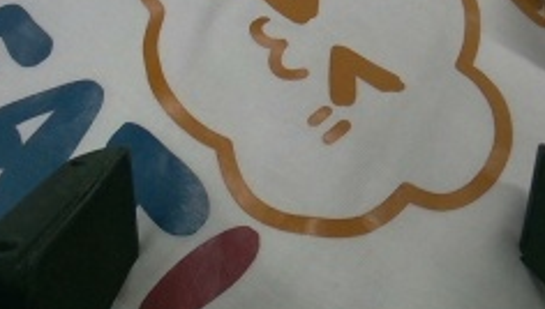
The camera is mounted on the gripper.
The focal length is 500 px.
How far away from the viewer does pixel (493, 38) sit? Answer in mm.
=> 150 millimetres.
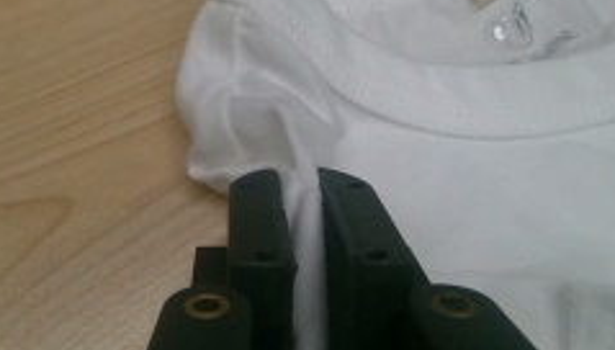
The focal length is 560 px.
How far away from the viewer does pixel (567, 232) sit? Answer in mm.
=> 107 millimetres.
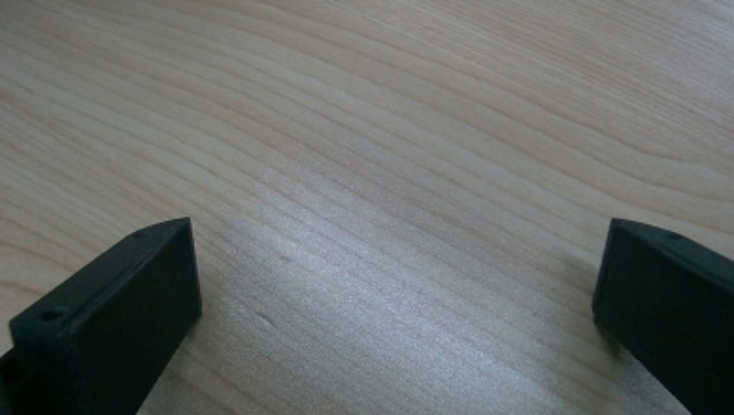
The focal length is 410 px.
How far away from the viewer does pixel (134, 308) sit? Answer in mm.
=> 62 millimetres.
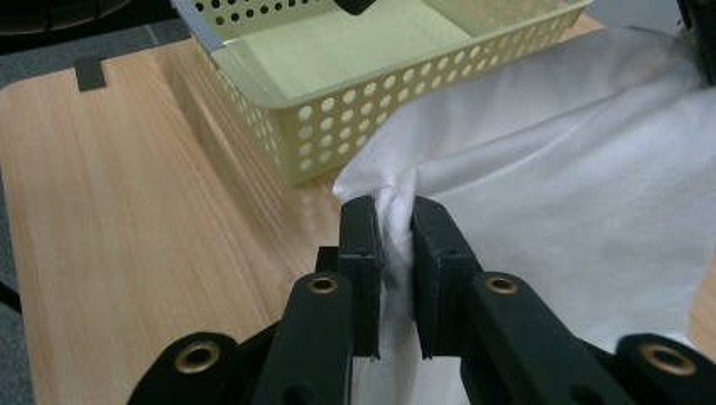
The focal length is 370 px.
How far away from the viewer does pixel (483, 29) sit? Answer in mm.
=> 379 millimetres.
